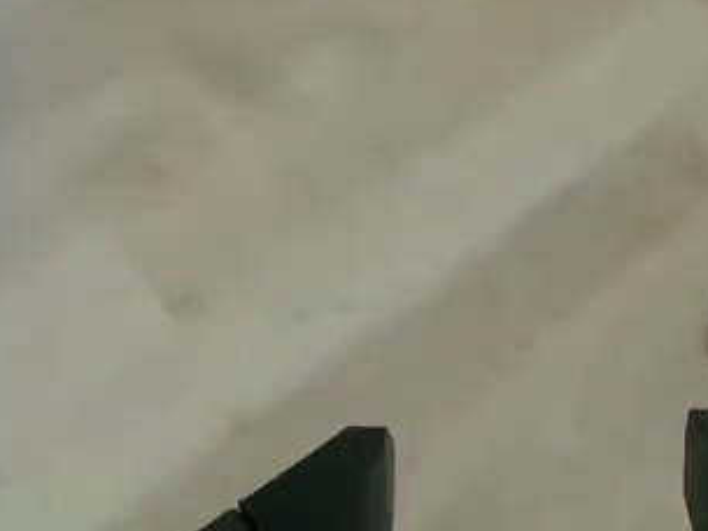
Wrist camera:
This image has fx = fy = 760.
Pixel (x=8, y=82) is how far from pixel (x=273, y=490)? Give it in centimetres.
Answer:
Around 28 cm
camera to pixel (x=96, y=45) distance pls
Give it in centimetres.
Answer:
Around 32 cm
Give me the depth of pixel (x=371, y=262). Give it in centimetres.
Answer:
Around 32 cm
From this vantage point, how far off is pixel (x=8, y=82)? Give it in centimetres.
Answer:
Around 31 cm
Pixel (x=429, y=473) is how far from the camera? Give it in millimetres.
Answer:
Around 303 mm
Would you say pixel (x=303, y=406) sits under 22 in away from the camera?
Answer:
Yes
